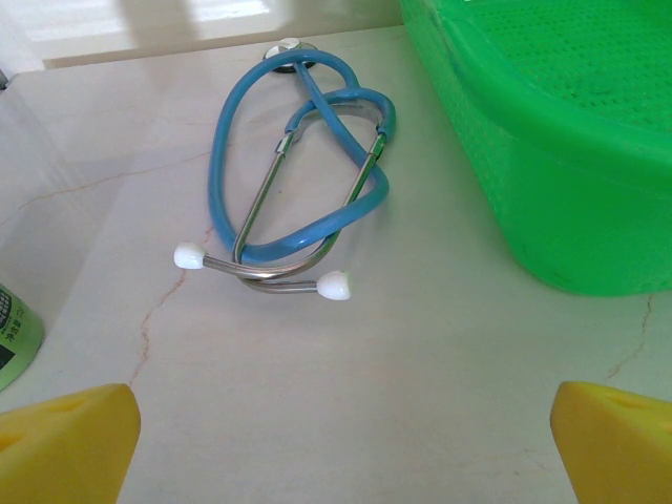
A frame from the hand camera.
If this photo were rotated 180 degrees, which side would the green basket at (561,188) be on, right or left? Left
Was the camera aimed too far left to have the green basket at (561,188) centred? Yes
